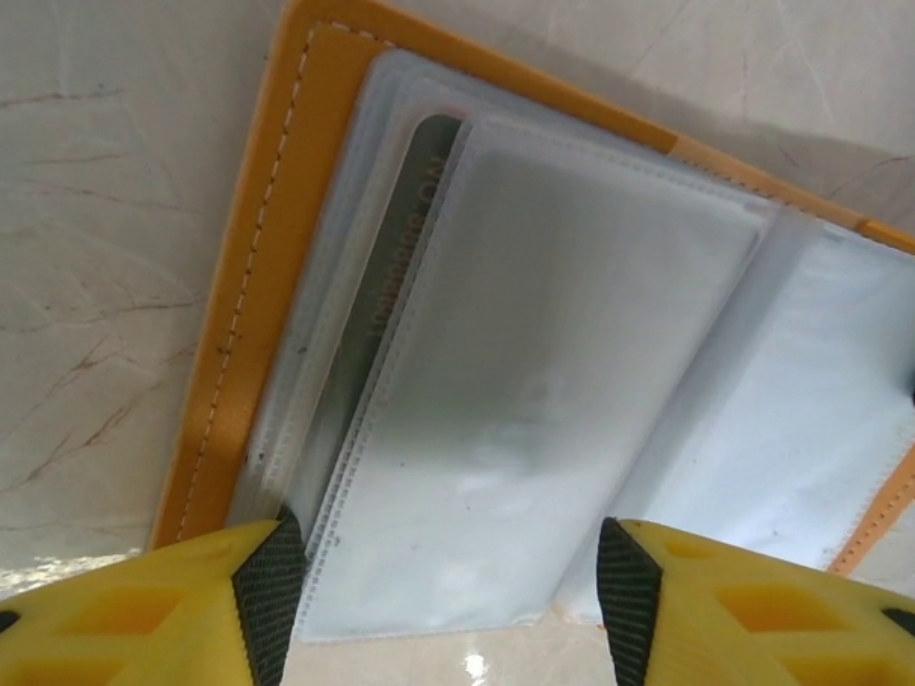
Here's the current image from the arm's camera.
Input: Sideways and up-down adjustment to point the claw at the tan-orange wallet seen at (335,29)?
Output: Left by 1.3 cm / up by 7.3 cm
